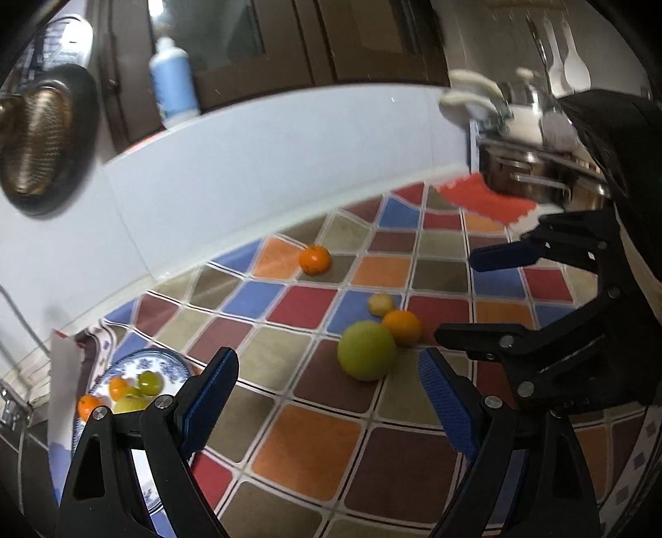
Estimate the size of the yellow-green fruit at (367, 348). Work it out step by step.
Physical size ~ 4.7 cm
Endpoints: (353, 377), (379, 325)
Size in the image = sqrt((379 - 353)**2 + (377 - 325)**2) = 58 px
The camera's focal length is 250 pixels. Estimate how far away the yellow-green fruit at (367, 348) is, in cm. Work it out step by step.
Depth = focal length * physical size / size in the image = 250 * 4.7 / 58 = 20.3 cm
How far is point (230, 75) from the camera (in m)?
0.296
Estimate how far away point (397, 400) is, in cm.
18.2
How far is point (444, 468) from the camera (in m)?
0.127
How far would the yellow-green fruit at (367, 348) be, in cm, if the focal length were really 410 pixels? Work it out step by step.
Depth = focal length * physical size / size in the image = 410 * 4.7 / 58 = 33.2 cm
